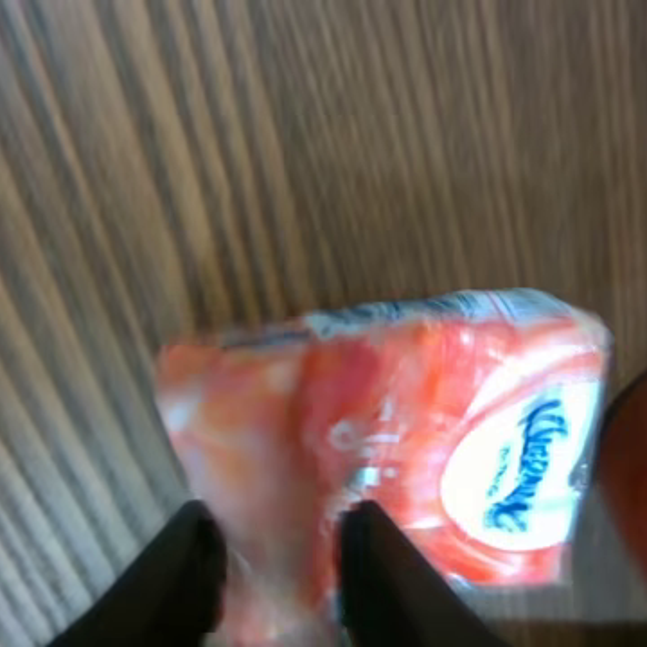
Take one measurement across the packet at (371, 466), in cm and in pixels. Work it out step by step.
True span ~ 6.5 cm
Opposite edges: (206, 504), (595, 415)
Apparent span = sqrt((595 - 206)**2 + (504 - 415)**2) = 399 px
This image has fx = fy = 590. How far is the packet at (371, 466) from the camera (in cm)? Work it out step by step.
Depth = focal length * true span / apparent span = 590 * 6.5 / 399 = 9.6 cm
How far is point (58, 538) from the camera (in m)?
0.132
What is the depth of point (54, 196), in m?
0.104
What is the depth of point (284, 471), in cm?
8.8
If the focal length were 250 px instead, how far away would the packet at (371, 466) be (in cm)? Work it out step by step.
Depth = focal length * true span / apparent span = 250 * 6.5 / 399 = 4.1 cm
